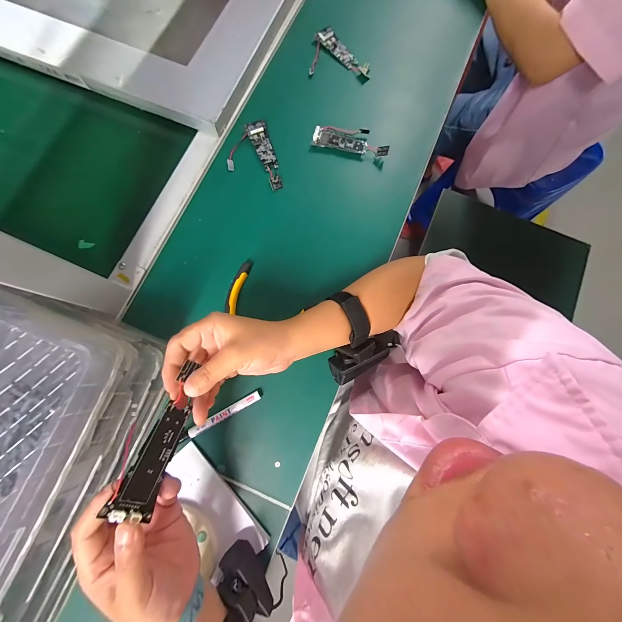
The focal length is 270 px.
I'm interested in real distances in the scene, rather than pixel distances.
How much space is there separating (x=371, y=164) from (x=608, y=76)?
393 millimetres

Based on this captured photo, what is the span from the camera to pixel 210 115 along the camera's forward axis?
15.21 inches

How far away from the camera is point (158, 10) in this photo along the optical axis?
0.424 metres

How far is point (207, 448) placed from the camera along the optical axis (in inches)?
12.92

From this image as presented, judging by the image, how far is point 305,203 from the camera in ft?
1.419

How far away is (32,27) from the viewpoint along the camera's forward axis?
410 millimetres

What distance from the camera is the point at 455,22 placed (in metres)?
0.467

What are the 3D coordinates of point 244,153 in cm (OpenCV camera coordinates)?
(-10.0, -23.7, 40.7)

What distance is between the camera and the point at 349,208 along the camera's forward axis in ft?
1.427

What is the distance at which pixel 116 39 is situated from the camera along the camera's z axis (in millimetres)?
418

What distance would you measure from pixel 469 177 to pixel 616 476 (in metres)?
0.837

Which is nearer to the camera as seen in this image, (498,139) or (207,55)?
(207,55)

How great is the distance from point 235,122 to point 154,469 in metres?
0.457

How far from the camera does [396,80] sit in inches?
17.32

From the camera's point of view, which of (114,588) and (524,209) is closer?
(114,588)

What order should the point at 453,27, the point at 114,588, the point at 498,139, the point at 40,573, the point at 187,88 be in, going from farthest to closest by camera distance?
the point at 498,139
the point at 453,27
the point at 187,88
the point at 40,573
the point at 114,588

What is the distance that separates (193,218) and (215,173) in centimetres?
7.7

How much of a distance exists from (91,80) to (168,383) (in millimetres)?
496

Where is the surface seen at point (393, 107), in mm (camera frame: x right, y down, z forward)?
(131, -325, 431)

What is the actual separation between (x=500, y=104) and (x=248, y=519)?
3.068 ft

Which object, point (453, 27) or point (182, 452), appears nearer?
point (182, 452)

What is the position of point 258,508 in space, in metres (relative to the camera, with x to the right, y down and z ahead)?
(-0.061, 0.233, 0.319)

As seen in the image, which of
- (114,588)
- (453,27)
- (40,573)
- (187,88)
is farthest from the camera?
(453,27)
